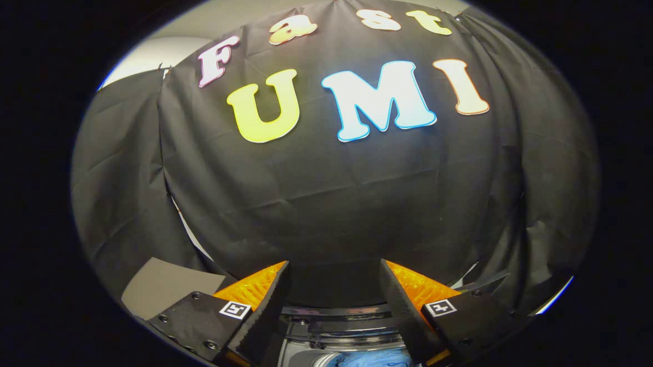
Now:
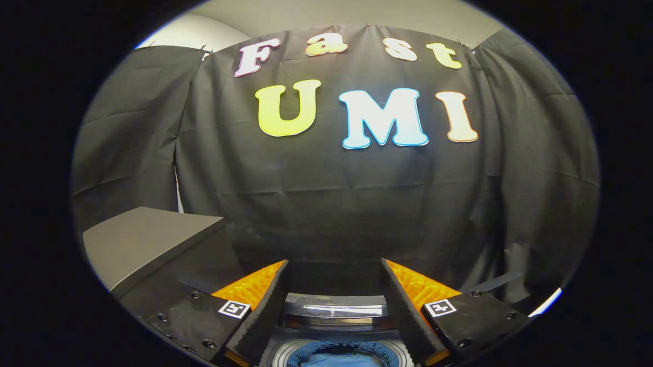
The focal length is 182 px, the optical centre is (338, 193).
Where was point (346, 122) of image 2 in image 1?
[337, 111]
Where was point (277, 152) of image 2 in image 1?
[268, 159]
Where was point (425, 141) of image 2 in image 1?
[433, 119]
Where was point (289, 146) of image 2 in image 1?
[279, 151]
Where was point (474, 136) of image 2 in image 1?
[485, 107]
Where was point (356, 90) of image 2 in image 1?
[340, 71]
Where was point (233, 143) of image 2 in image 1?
[219, 159]
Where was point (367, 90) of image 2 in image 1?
[353, 70]
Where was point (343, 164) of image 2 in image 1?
[344, 160]
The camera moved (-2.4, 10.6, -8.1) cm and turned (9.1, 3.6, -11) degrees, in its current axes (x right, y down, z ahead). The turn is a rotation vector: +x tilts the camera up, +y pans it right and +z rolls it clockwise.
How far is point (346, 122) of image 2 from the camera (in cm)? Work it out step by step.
In image 1: (337, 111)
Lens distortion: too large to triangulate
Depth ~ 71.7 cm
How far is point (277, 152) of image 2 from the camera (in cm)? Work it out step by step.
In image 1: (268, 159)
Lens distortion: too large to triangulate
Depth ~ 76.1 cm
